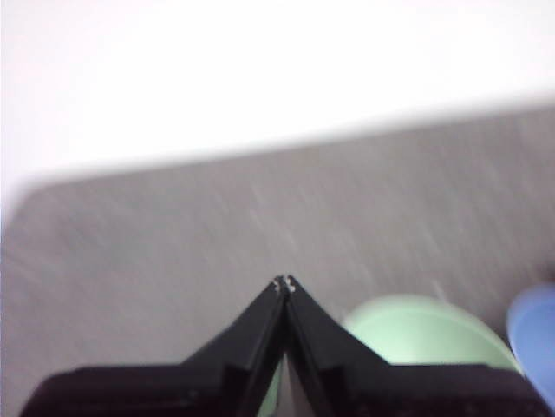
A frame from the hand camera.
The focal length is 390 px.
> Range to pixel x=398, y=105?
91.7 cm
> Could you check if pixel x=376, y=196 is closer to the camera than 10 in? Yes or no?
No
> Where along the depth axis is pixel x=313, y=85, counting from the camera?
84.2 cm
